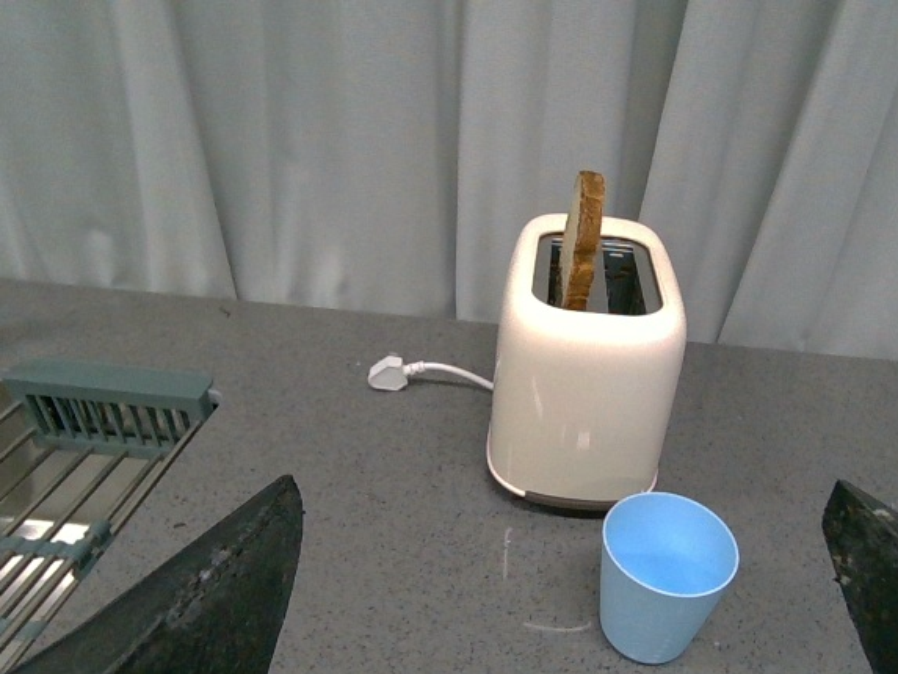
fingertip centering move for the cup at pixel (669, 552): Right by 0.103 m and down by 0.230 m.
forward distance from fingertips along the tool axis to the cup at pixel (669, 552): 0.222 m.
